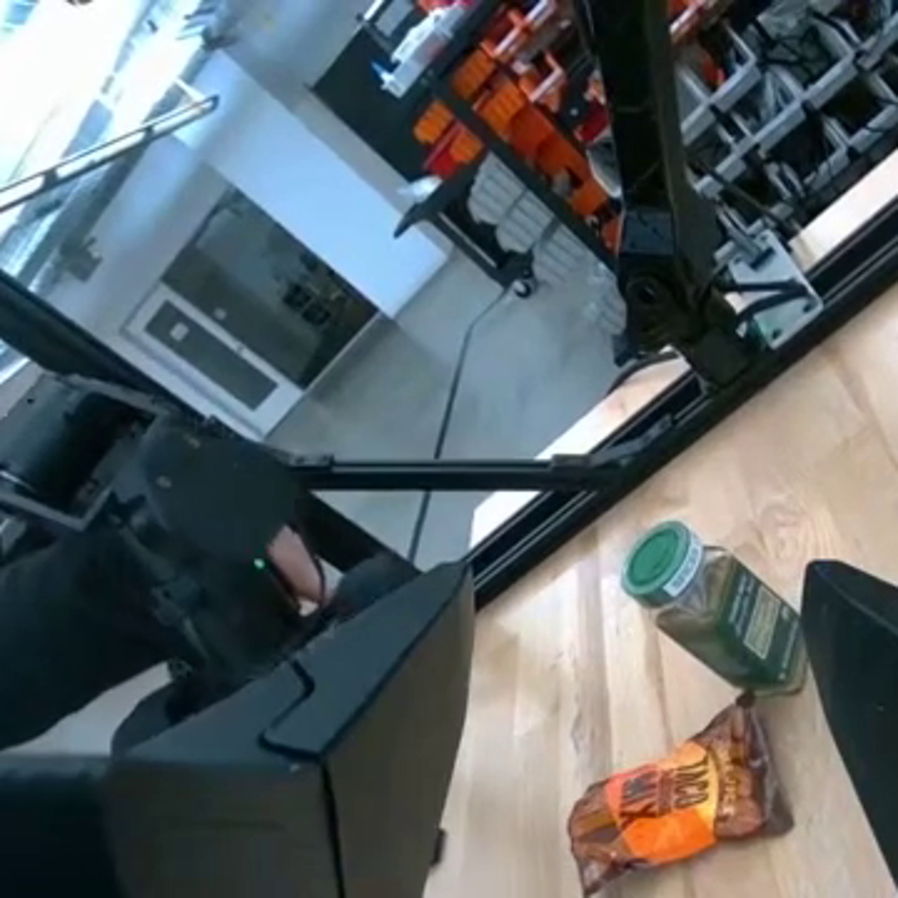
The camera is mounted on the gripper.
how long is the small jar The longest side of the small jar is approximately 11.3 centimeters.
From this photo, how wide is the small jar? Side to side, the width of the small jar is about 5.2 centimeters.
Estimate the distance between the camera and the small jar. Judging by eye, the small jar is 39.7 centimeters from the camera.
